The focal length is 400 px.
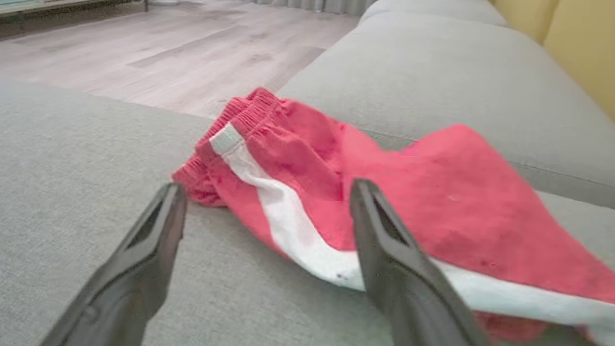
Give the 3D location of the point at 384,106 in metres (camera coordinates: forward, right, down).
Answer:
(0.610, 0.113, -0.099)

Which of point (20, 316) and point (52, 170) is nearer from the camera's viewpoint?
point (20, 316)

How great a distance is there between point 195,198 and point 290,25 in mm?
2813

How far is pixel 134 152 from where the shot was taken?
13.66 inches

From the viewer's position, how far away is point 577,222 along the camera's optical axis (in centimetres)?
34.9

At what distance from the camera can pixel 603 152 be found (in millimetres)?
577

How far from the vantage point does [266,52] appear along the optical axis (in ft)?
7.103

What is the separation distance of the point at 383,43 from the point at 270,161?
73.0cm

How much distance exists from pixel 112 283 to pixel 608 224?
15.94 inches

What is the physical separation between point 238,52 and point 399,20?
1.094m

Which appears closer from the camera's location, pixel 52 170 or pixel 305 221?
pixel 305 221

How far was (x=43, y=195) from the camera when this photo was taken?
0.905ft

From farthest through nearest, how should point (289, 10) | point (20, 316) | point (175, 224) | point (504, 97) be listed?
point (289, 10), point (504, 97), point (20, 316), point (175, 224)

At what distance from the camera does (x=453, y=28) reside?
1203mm

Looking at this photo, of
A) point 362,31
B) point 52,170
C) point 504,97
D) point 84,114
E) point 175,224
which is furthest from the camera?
point 362,31

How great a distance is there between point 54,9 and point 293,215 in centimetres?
315.4

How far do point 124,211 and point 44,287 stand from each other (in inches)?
2.90

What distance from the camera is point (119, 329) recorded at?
64 millimetres

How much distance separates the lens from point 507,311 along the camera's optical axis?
0.656ft

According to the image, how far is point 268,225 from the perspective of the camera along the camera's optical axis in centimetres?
24.0

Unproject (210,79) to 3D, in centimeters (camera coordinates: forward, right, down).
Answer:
(168.9, -41.7, -39.9)

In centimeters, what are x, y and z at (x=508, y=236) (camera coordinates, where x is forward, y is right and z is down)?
(21.6, 10.1, 3.2)

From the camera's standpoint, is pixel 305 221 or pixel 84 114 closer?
pixel 305 221
